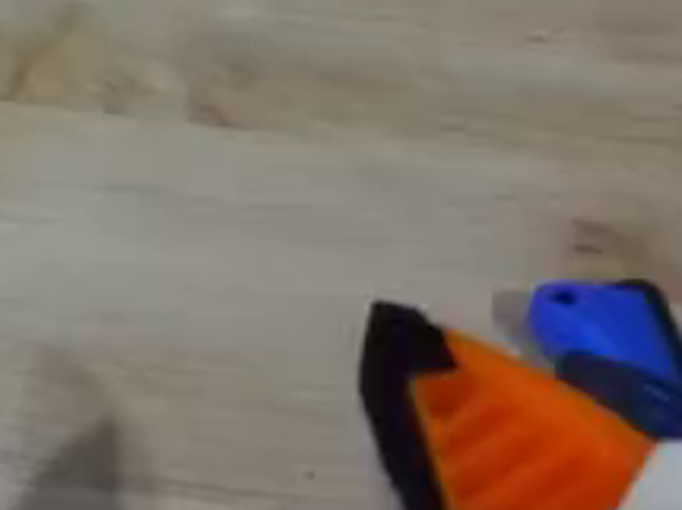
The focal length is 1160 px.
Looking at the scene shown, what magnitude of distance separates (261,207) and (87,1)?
0.11 m

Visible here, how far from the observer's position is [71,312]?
1.316 feet

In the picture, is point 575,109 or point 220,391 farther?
point 575,109

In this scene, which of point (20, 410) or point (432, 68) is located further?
point (432, 68)

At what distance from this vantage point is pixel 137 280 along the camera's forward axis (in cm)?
40.9

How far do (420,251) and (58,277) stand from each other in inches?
5.09

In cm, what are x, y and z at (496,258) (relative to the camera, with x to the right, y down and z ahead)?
(5.3, 0.1, 43.3)

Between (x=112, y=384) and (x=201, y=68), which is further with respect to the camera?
(x=201, y=68)

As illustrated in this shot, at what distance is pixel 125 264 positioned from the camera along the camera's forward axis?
0.41 meters

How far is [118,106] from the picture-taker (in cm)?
42.7

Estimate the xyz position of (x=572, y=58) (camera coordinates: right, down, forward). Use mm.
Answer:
(84, -74, 461)

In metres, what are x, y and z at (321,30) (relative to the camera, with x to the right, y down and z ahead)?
(-0.008, -0.086, 0.449)

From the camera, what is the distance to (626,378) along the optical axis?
0.39 metres

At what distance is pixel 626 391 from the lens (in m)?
0.39

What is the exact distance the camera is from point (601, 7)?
47.0 cm

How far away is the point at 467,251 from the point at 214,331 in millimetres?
95

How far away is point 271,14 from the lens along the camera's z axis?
0.45 m

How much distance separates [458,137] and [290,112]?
0.203 ft

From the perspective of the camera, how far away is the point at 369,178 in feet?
1.42

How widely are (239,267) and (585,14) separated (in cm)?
16.7

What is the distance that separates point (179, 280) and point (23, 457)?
83 millimetres
